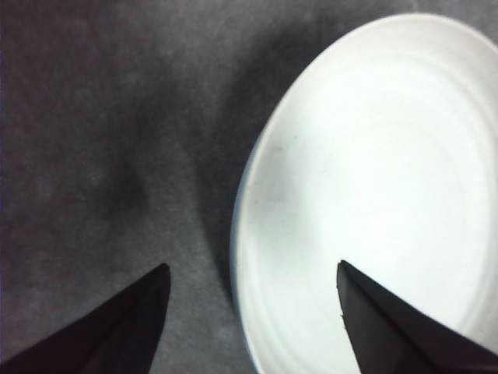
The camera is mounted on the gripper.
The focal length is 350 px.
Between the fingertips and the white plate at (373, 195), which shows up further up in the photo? The white plate at (373, 195)
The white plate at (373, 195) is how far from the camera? 191 millimetres
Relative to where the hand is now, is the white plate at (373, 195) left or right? Right
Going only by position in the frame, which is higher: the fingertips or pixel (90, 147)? Pixel (90, 147)
